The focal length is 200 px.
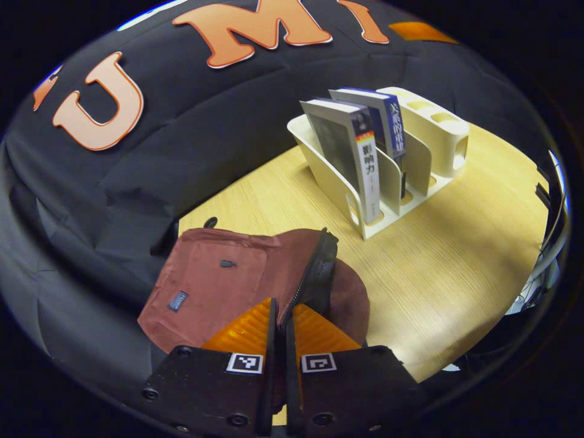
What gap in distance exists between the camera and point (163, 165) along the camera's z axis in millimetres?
462

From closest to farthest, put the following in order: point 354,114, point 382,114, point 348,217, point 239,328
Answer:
point 239,328 → point 354,114 → point 382,114 → point 348,217

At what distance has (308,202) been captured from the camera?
1.570 feet

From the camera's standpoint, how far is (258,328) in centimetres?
9.3

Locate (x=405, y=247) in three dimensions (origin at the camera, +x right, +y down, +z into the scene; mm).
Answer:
(209, 57, 310)

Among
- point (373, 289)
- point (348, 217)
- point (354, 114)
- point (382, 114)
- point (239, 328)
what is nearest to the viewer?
point (239, 328)

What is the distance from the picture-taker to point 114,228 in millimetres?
455

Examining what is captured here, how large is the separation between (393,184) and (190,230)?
0.418 metres

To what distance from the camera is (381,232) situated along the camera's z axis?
0.348 meters

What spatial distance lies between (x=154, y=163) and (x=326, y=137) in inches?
18.74

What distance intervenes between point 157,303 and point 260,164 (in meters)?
0.553

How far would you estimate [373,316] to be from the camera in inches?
10.13

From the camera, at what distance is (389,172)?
0.292m

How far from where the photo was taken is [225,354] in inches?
2.38

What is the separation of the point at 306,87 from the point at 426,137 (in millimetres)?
369

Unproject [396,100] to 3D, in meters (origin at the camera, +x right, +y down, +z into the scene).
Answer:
(0.162, -0.201, 0.208)

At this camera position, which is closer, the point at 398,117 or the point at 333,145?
the point at 398,117

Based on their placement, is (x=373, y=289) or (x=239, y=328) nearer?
(x=239, y=328)

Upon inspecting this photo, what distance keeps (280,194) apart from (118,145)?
1.672 ft

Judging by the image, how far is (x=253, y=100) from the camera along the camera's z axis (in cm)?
43.0

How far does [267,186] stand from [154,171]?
35.7 centimetres

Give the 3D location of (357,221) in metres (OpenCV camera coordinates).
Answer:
(0.126, 0.006, 0.359)

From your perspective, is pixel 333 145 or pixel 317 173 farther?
pixel 317 173
